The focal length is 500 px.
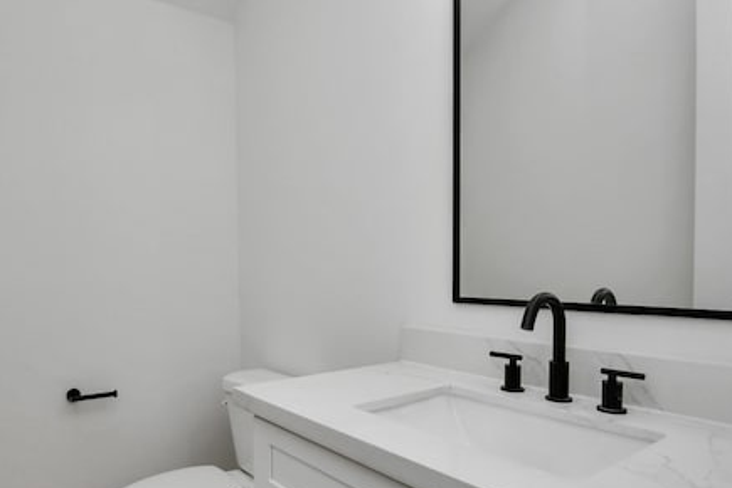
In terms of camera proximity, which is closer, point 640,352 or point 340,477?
point 340,477

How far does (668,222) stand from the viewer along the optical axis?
0.97 m

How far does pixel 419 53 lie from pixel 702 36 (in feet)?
2.12

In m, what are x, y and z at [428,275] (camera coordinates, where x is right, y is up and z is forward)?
(0.16, -0.08, 1.37)

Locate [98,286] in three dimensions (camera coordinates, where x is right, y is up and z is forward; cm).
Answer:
(-101, -16, 181)

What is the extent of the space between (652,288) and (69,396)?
1.80m

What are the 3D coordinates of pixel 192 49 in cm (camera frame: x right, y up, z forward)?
(-73, 82, 208)

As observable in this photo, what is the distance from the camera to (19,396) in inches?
64.2

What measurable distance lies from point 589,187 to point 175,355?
1641 millimetres

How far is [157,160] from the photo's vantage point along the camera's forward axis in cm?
197

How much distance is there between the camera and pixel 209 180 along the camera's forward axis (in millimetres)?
2122

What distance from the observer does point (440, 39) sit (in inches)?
52.7

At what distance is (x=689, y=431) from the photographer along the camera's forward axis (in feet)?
2.76

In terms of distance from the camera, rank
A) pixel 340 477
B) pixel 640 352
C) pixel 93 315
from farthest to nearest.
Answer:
1. pixel 93 315
2. pixel 640 352
3. pixel 340 477

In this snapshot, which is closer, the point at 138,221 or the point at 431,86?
the point at 431,86

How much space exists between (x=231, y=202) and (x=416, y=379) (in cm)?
133

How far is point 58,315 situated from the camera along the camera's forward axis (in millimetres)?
1718

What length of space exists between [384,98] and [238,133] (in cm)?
95

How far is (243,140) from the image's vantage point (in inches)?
85.1

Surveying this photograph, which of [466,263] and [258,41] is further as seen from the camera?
[258,41]

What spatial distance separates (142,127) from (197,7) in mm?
578

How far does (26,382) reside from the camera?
1.65 meters

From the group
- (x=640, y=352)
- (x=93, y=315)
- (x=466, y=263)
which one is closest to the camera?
(x=640, y=352)
